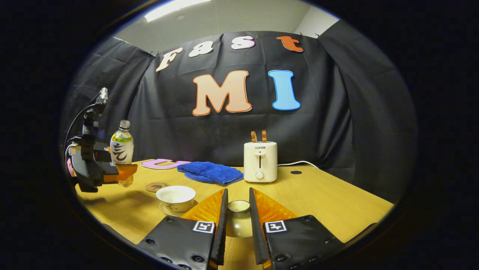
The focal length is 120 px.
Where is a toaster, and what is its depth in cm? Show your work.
Pixel: (260, 155)
Edges: (243, 162), (277, 162)
Span in the image = 277 - 243 = 34 px
Actual span ≈ 12.7 cm
Depth = focal length × actual span / span in the image = 120 × 12.7 / 34 = 44.8 cm
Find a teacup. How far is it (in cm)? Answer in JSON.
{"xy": [175, 196], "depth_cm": 21.7}
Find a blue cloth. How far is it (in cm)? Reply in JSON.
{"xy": [207, 171], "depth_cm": 50.5}
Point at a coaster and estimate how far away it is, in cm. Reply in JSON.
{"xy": [153, 186], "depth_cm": 32.4}
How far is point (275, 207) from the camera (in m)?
0.093
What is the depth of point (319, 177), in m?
0.408
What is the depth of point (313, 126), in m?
0.605
